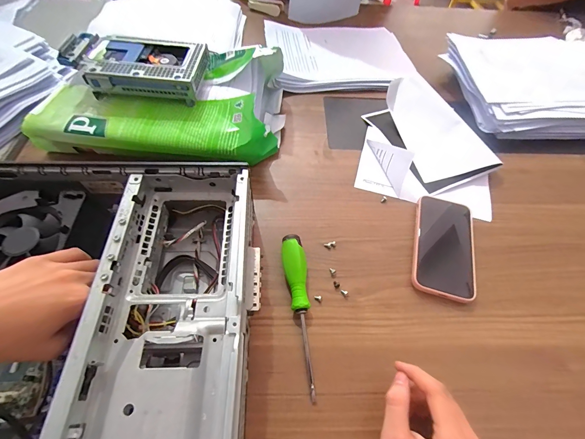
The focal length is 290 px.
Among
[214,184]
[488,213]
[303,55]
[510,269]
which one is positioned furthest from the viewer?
[303,55]

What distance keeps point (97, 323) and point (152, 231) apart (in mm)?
112

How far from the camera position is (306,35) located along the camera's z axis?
67.1 centimetres

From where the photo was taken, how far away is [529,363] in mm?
329

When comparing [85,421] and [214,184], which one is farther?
[214,184]

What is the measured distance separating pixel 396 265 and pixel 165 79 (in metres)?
0.426

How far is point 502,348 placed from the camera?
33.5 cm

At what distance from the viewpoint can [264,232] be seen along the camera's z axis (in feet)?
1.334

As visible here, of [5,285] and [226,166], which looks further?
[226,166]

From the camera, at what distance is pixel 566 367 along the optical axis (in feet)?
1.085

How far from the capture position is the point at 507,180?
48.2 cm

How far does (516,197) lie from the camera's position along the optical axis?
46.4 cm

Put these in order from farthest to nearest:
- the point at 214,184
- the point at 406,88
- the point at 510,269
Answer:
1. the point at 406,88
2. the point at 510,269
3. the point at 214,184

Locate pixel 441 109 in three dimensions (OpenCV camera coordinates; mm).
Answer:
(265, -197, 511)

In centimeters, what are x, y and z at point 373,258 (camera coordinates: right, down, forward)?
(11.2, 5.4, 39.5)

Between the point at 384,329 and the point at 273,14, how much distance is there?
32.01 inches

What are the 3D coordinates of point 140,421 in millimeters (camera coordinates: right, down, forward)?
(-122, 162, 231)

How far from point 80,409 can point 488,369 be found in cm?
40.1

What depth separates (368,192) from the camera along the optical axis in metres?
0.455

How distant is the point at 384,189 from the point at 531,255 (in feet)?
0.724

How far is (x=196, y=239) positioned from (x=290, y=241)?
0.426 ft

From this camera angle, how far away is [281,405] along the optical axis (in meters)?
0.299
